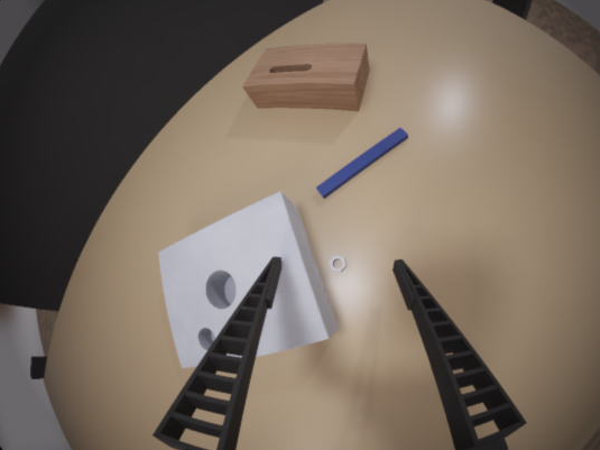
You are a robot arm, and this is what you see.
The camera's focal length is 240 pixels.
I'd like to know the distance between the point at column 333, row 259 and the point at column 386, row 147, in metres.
about 0.088m
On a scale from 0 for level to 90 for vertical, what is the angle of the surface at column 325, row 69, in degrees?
about 0°
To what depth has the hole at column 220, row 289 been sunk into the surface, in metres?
about 0.022m
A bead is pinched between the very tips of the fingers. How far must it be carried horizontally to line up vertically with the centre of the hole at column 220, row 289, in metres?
about 0.074m
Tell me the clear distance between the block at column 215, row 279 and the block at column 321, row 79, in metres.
about 0.091m
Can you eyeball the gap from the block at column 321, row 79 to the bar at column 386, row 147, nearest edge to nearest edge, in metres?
about 0.037m
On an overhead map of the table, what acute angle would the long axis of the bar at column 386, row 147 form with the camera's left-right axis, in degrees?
about 33°
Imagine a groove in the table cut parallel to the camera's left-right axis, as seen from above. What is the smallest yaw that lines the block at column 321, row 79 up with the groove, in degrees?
about 17°
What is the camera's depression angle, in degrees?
about 66°
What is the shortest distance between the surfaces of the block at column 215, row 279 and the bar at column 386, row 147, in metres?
about 0.019m
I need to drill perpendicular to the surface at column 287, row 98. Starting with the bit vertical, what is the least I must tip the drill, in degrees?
about 90°
